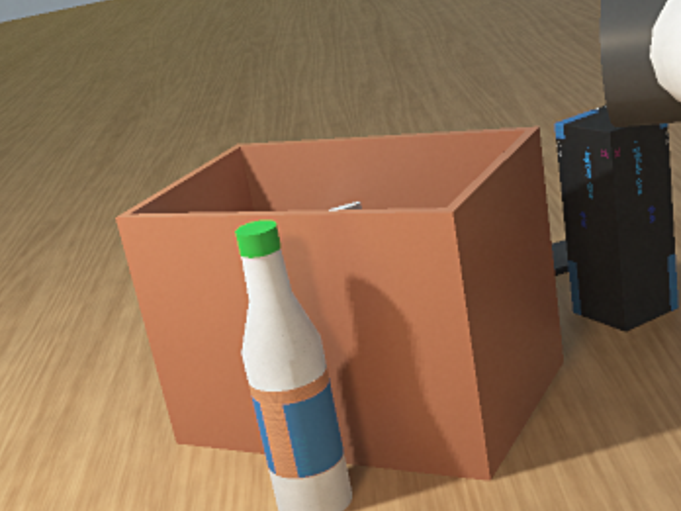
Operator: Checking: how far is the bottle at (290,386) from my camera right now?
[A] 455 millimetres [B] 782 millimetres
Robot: B
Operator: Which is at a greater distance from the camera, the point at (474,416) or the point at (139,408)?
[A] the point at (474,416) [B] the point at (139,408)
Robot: B
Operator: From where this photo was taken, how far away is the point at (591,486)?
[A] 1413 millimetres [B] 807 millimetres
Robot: B
